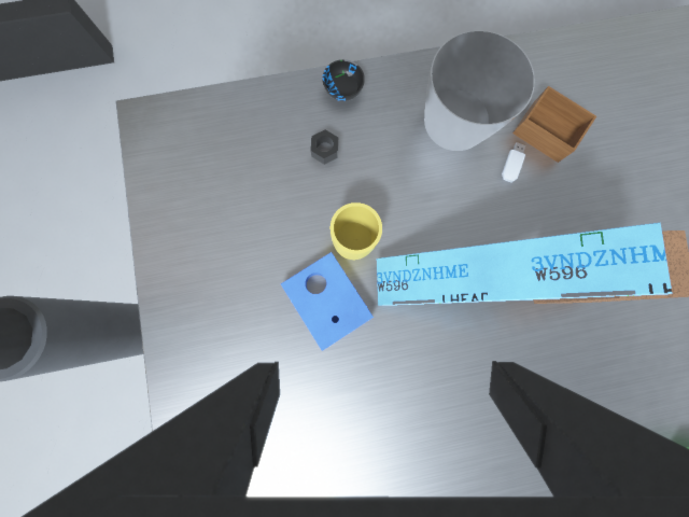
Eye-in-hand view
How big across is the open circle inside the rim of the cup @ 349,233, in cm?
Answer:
4.6 cm
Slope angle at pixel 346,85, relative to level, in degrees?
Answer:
0°
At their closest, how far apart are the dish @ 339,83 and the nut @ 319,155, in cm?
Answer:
4.4 cm
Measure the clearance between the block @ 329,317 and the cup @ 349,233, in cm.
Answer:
0.6 cm
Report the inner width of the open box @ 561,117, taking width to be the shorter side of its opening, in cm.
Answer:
4.9 cm
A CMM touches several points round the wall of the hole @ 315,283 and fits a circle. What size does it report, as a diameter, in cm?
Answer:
2.4 cm
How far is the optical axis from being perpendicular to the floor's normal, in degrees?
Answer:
81°
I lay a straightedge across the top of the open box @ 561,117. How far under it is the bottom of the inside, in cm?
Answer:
2.9 cm
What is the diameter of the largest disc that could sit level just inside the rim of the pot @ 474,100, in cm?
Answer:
10.5 cm
